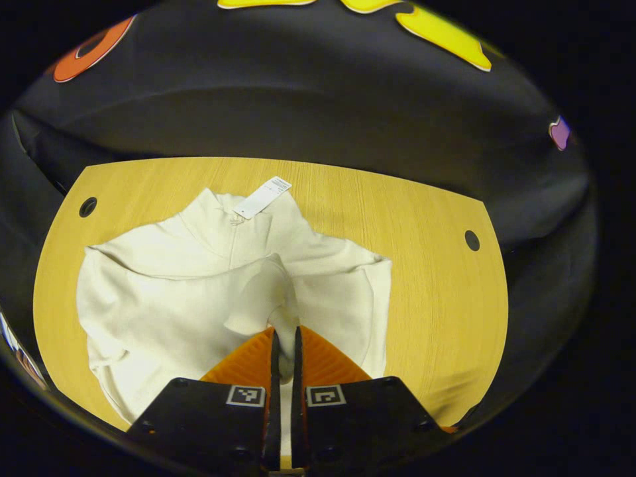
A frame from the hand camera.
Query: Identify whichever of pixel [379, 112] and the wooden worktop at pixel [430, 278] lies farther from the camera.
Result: That would be the wooden worktop at pixel [430, 278].
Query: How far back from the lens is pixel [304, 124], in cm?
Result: Somewhere near 24.5 cm.
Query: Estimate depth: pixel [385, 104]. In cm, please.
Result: 20.4 cm, roughly.
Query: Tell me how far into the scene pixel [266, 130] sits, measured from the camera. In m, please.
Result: About 0.253 m from the camera.
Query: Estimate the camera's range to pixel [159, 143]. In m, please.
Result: Pixel [159, 143] sits about 0.244 m away.
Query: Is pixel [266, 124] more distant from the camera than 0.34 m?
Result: No.
